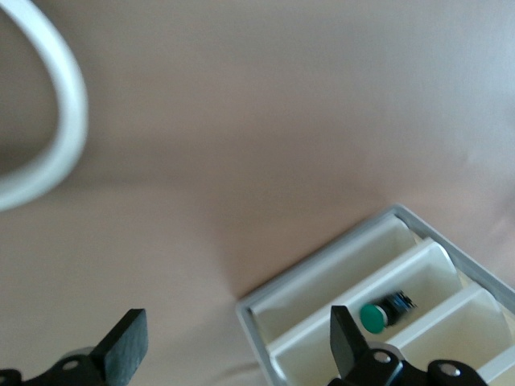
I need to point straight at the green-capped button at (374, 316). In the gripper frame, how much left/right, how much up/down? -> 0.160 metres to the right, then 0.117 metres down
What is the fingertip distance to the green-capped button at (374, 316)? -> 0.307 metres
